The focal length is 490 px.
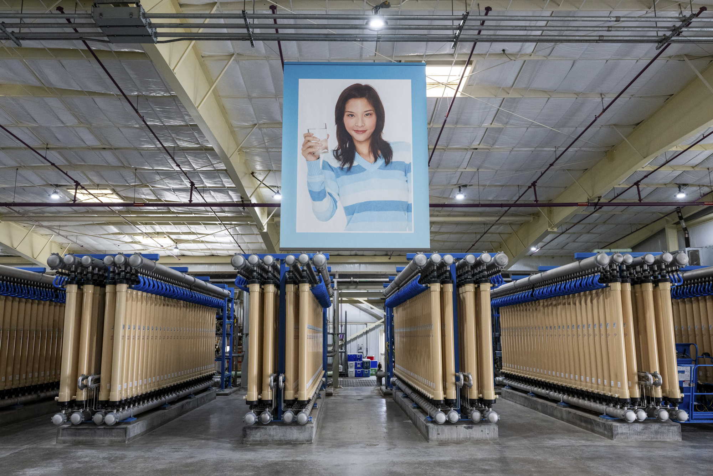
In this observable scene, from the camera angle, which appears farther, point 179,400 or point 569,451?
point 179,400

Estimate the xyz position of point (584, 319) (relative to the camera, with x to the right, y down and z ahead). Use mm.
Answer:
(4581, 1636, 9867)

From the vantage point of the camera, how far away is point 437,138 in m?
15.2

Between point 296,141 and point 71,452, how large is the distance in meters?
6.13

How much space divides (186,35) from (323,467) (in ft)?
24.2

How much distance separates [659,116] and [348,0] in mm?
9699

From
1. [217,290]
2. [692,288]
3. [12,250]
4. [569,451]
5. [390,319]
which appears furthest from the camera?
[12,250]

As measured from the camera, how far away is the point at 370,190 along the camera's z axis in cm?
838

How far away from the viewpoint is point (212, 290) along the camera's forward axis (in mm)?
13609

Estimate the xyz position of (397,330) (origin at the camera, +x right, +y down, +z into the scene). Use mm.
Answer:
(1290, 2892, 15359)

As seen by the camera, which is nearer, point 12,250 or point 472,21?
point 472,21

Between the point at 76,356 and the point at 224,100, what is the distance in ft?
24.3

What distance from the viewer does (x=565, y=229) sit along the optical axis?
2436 cm

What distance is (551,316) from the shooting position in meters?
11.4

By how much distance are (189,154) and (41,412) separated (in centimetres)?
849

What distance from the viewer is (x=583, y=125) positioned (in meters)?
14.7

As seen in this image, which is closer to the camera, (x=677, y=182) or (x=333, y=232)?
(x=333, y=232)

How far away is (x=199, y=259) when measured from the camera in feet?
98.0

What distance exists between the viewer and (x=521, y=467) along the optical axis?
6.79 m

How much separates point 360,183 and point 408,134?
1252 millimetres

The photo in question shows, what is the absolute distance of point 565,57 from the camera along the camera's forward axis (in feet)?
37.2

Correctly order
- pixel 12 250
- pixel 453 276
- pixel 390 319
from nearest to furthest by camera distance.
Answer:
pixel 453 276 < pixel 390 319 < pixel 12 250

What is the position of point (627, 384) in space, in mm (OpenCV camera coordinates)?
(4795, 2585, 8672)
